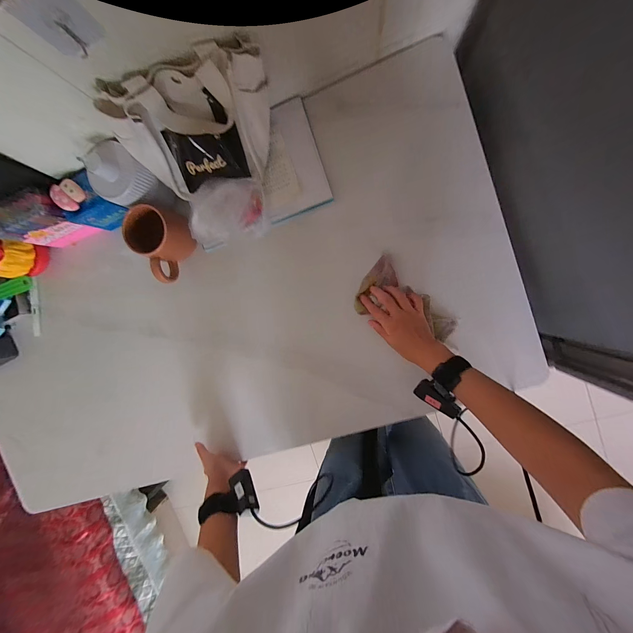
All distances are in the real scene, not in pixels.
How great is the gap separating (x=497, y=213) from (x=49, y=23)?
595 millimetres

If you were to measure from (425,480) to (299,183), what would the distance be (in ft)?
1.929

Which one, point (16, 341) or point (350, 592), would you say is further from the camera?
point (16, 341)

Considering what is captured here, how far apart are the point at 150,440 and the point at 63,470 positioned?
33.9cm

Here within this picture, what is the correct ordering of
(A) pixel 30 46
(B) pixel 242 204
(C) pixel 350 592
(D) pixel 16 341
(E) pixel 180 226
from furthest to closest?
(D) pixel 16 341, (E) pixel 180 226, (B) pixel 242 204, (A) pixel 30 46, (C) pixel 350 592

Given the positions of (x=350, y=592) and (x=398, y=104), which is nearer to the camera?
(x=350, y=592)

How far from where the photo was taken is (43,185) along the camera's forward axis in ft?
1.457

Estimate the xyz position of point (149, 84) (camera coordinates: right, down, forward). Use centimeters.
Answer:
(-20.6, -28.6, 33.7)

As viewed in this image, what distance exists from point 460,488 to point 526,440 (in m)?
0.223

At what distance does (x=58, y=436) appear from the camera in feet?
2.547

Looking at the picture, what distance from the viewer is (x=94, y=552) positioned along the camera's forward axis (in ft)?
3.377

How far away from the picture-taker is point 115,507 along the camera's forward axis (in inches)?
43.58

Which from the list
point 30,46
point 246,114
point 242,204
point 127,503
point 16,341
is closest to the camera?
point 30,46

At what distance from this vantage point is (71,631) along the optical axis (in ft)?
3.502

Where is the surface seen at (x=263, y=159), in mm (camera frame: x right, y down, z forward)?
(-89, -266, 463)

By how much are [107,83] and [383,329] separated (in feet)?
1.635

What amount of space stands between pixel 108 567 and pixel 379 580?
144.4cm

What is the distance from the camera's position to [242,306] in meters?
0.526

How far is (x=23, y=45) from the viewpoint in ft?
0.901

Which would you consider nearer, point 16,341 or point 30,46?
point 30,46

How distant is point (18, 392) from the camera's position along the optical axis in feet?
2.198

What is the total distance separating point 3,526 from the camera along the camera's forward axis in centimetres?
101.9

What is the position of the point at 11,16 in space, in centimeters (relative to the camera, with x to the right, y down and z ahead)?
(-28.2, -27.8, 25.2)
